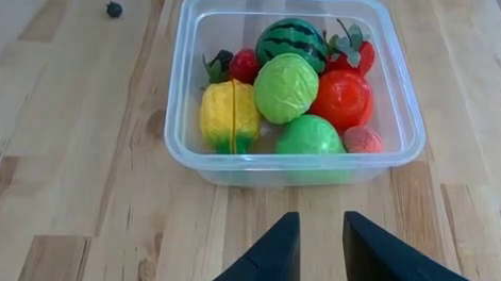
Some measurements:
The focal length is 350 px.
Depth estimate for the Produce near (285, 84), please. Answer in centimetres. Leave out the unit. 24.4
Distance, the red tomato near (343, 103) to the Produce near (285, 84), in centimetres? Leave out the unit. 5.3
I'd like the distance from the camera to the red tomato near (343, 103). Answer in centimetres. Leave out the unit. 27.1
Grasp planning: width of the Produce near (285, 84), in centimetres? Leave out the unit. 4.8
